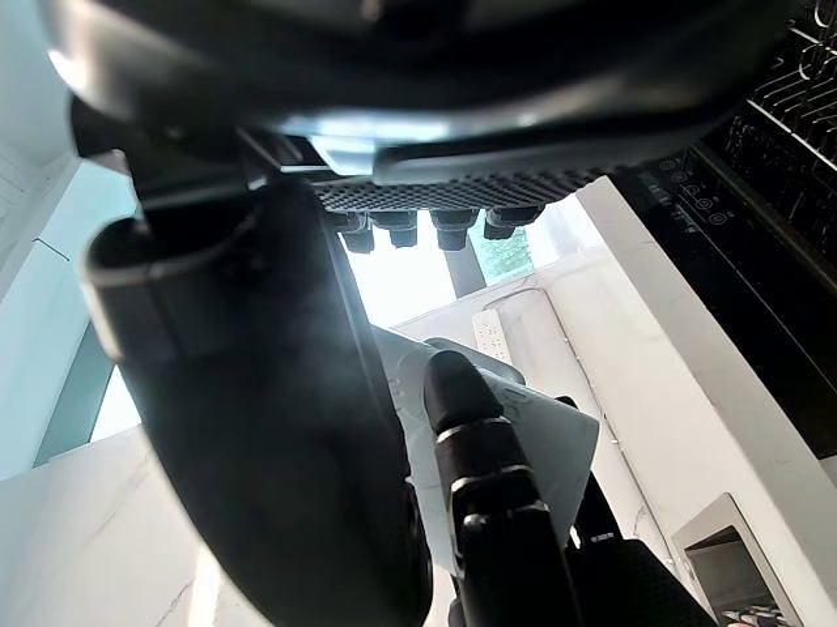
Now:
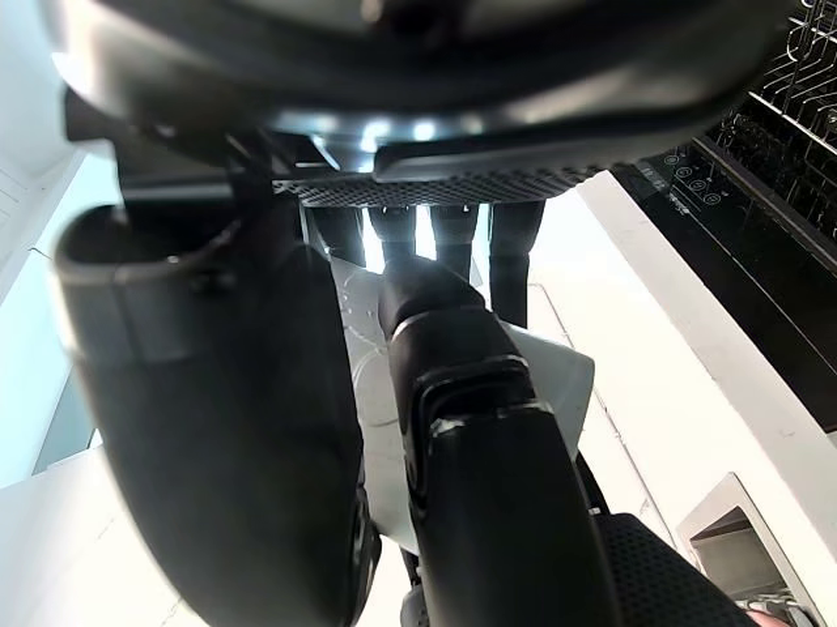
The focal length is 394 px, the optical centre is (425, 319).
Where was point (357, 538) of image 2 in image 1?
on the gripper
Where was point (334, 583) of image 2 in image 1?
on the gripper
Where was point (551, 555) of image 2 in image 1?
out of view
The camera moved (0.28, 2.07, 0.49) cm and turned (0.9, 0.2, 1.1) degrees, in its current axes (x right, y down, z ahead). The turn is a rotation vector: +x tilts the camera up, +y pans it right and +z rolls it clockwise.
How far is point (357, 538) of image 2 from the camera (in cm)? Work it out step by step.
In image 1: it moves with the camera, so can't triangulate
Depth by eye ≈ 6.8 cm
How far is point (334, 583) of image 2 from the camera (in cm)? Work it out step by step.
In image 1: it moves with the camera, so can't triangulate
Depth by eye ≈ 6.3 cm
